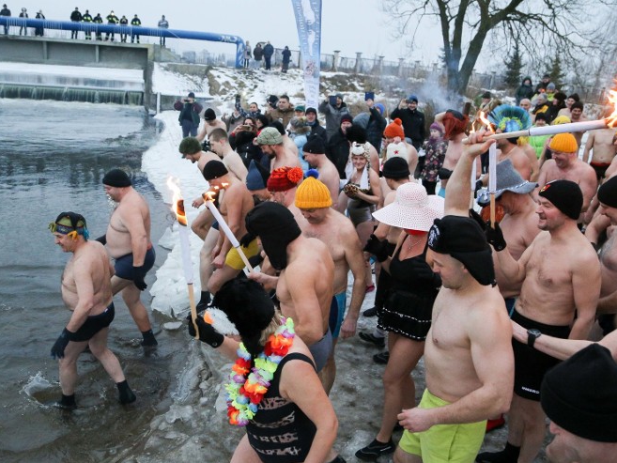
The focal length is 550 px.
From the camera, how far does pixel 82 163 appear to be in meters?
17.0

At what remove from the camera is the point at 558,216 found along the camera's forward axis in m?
3.39

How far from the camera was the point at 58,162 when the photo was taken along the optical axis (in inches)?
669

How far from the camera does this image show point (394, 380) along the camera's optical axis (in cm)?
381

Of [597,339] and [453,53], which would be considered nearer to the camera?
[597,339]

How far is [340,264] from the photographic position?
14.2 feet

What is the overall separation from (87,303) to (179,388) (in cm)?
137

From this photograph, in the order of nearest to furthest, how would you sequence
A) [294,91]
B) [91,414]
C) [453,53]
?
[91,414] < [453,53] < [294,91]

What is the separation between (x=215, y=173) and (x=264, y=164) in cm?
248

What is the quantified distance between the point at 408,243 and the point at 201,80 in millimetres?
33360

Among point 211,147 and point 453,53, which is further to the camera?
point 453,53

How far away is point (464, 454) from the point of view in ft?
9.41

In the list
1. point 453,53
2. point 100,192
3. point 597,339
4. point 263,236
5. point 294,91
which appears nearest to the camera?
point 263,236

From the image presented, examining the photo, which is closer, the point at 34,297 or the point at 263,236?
the point at 263,236

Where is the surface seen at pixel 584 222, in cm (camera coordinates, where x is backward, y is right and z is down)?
(-600, 290, -10)

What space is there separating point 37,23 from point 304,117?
1248 inches

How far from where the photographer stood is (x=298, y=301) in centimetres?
333

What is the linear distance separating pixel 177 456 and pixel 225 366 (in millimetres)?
1425

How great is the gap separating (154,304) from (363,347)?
121 inches

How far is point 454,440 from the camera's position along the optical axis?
2856mm

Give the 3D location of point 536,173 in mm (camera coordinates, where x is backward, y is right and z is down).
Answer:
(-6978, 2806, -721)

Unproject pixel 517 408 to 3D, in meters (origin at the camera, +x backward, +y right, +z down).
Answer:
(-3.75, 1.38, 1.17)

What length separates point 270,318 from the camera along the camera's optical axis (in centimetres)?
256
